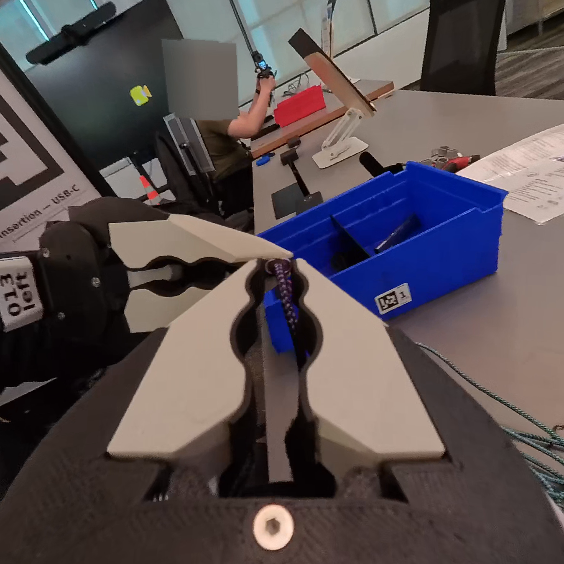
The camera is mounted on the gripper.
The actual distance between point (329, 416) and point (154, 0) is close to 3909 millimetres.
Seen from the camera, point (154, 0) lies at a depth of 2950 millimetres.
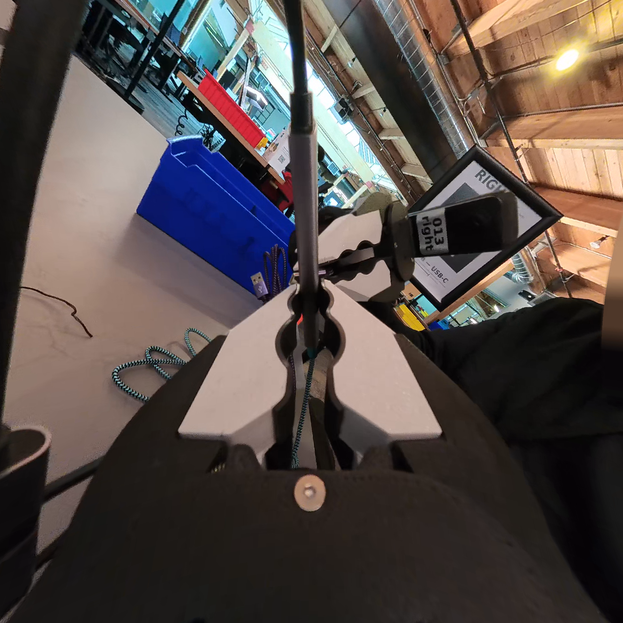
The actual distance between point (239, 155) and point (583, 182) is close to 4432 millimetres.
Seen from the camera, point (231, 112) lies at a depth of 1519 millimetres.
